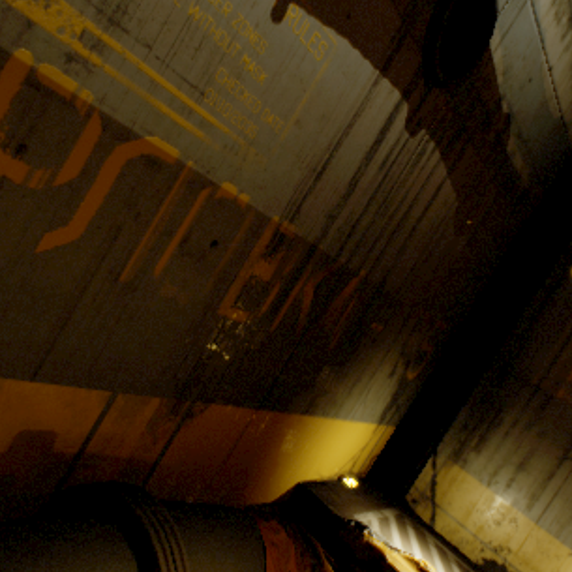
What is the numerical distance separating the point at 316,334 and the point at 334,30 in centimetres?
251

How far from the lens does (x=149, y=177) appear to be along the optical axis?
3.01m

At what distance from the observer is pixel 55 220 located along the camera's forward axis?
273 cm

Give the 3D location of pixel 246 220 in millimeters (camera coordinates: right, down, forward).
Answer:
(-258, -418, 3739)

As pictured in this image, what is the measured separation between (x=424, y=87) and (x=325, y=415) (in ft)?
10.7

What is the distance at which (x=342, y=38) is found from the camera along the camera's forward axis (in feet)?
11.7

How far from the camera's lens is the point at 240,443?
5.10 m

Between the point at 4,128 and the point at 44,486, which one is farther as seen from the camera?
the point at 44,486

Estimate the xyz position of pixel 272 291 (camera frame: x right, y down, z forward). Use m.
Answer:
(-0.11, 0.03, 4.34)

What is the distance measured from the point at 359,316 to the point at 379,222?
0.98m

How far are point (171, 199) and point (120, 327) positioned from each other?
0.80 metres

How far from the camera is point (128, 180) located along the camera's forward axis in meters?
2.93

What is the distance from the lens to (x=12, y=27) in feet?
7.16

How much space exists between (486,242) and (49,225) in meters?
5.46

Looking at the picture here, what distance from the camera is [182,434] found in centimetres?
439

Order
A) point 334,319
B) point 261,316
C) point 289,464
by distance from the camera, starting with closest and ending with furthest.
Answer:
point 261,316 < point 334,319 < point 289,464

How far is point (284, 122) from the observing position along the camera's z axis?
355cm

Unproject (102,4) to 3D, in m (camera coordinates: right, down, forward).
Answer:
(-0.77, -1.17, 2.39)

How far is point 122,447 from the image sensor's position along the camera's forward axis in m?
3.95

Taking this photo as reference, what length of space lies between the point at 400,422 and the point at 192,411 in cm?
419

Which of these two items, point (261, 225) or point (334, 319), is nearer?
point (261, 225)

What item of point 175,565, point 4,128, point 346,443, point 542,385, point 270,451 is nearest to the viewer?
point 4,128

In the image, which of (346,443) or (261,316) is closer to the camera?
(261,316)
